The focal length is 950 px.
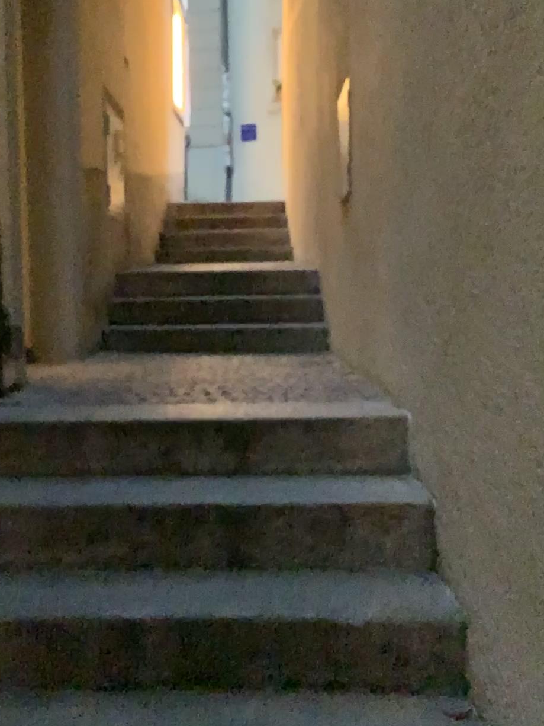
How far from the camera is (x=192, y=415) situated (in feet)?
9.44

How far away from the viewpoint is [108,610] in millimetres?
2163

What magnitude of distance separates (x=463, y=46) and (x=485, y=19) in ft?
0.66

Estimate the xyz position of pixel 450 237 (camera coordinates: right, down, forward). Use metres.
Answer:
(0.41, -0.29, 2.23)

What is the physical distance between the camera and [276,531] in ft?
8.28

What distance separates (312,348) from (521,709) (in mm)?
3376

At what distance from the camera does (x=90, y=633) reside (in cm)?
214

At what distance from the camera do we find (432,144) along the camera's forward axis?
94.0 inches

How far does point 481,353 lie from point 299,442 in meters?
0.98

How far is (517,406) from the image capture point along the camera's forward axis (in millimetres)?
1673

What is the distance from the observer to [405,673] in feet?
6.93

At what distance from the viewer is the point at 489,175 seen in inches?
72.5

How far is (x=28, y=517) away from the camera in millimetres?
2529

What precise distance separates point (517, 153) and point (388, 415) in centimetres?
131

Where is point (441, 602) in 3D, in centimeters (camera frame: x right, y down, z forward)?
(39, 55, 223)

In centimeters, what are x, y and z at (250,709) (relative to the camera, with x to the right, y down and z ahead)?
(-5, 73, 205)
